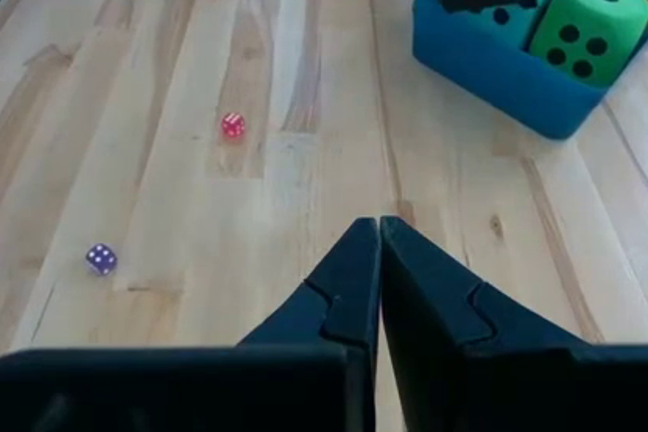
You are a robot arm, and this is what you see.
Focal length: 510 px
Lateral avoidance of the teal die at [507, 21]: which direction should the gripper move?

left

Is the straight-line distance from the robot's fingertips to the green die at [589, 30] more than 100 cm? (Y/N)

N

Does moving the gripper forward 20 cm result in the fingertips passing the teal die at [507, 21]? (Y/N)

N

